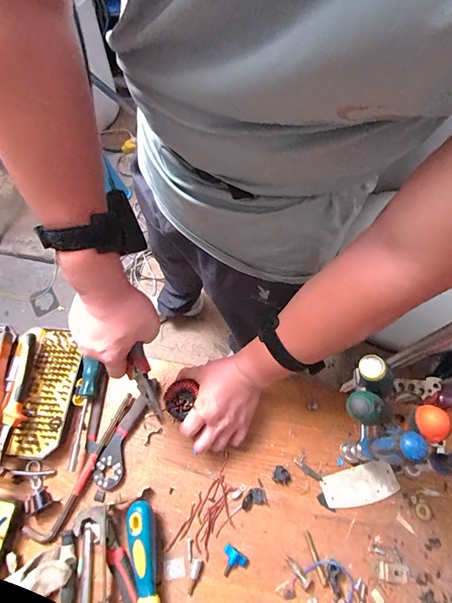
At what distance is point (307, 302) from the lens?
0.339 metres

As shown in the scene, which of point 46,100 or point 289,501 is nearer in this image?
point 46,100

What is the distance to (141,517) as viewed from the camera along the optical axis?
40.3 centimetres

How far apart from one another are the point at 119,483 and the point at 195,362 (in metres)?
0.804

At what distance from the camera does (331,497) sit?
1.447 feet

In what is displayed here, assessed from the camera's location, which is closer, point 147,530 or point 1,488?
point 147,530

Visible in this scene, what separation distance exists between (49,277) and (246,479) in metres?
1.394

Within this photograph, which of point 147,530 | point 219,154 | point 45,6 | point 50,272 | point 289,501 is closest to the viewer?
point 45,6

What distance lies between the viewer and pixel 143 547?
1.283 feet

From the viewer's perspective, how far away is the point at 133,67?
0.277m

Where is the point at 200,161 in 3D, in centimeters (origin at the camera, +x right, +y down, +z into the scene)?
(-2.4, -13.5, 32.0)

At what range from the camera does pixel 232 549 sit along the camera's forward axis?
41.3cm

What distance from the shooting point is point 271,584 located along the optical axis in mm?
408

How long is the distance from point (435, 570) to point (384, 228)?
0.439m

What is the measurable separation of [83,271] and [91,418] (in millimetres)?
273

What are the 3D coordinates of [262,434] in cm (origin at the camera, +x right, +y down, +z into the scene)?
(5.3, 19.1, 47.6)

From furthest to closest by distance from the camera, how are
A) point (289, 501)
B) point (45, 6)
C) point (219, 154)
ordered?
1. point (289, 501)
2. point (219, 154)
3. point (45, 6)

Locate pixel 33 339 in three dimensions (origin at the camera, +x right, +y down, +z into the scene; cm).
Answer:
(-29.4, 5.8, 50.1)

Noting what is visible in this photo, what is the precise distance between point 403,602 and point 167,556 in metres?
0.291

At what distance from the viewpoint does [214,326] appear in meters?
1.283

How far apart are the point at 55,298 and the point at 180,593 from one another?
4.371ft

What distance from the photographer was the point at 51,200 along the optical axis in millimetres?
280

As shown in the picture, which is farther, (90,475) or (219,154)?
(90,475)
